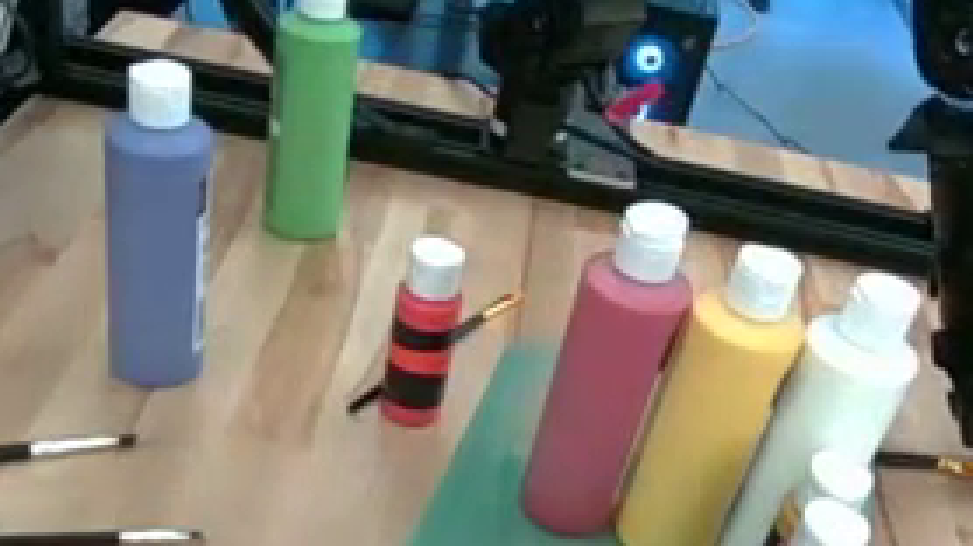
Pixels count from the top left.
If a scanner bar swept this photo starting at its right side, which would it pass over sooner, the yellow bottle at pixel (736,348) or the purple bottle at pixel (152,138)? The yellow bottle
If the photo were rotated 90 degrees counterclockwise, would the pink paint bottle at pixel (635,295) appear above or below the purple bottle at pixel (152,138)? Above
